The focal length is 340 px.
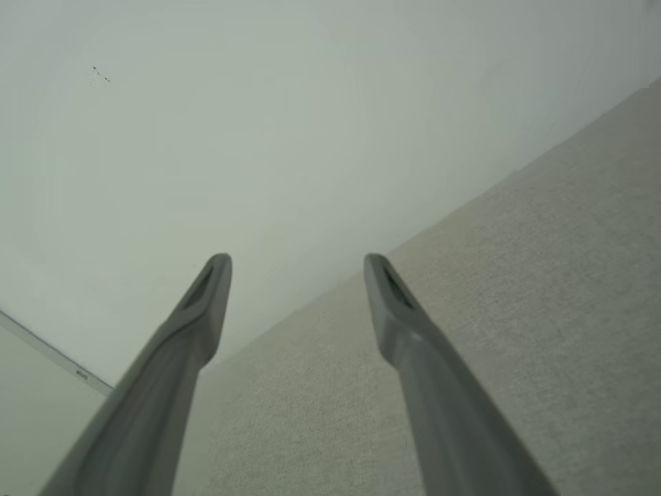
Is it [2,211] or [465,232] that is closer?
[465,232]

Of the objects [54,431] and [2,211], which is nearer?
[2,211]

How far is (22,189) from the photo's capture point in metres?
0.657

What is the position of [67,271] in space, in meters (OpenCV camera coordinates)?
(-0.650, 0.059, 0.759)

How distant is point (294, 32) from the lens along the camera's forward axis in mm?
489

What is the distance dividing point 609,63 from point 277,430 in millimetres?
643

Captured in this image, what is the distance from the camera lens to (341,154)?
1.877 ft

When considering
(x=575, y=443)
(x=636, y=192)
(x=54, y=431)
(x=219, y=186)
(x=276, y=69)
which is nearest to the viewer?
(x=575, y=443)

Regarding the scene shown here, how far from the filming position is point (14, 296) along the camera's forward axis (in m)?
0.826

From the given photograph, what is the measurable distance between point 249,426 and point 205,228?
0.410 m

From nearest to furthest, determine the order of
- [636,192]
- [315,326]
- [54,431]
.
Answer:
1. [636,192]
2. [315,326]
3. [54,431]

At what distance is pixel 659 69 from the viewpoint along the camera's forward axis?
0.478 m

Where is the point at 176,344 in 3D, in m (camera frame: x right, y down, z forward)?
(-0.035, 0.022, 0.073)

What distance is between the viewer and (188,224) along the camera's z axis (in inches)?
26.17

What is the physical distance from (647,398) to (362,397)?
0.190m

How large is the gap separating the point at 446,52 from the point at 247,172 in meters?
0.365

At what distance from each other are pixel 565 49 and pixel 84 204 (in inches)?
35.15

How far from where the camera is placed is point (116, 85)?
0.542 m

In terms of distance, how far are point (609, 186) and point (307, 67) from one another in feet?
1.354

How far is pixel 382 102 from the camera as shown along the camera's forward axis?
0.528 m

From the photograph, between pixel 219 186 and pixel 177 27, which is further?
pixel 219 186

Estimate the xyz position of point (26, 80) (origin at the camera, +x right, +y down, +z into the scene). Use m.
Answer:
(-0.564, -0.313, 0.545)

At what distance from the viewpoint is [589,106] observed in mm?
509
